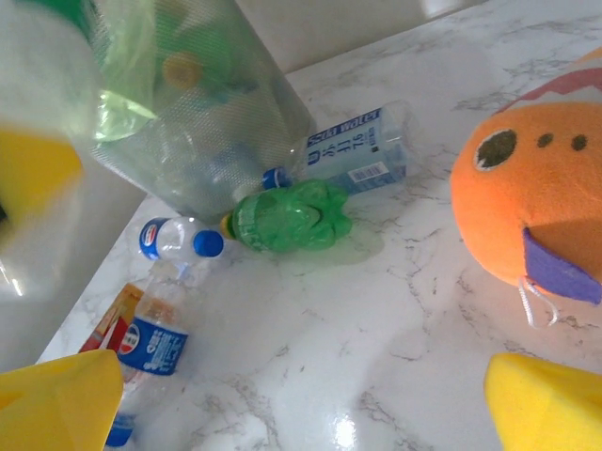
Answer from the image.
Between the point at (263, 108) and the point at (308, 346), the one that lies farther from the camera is the point at (263, 108).
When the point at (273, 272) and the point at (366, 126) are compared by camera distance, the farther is the point at (273, 272).
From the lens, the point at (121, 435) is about 0.333 metres away.
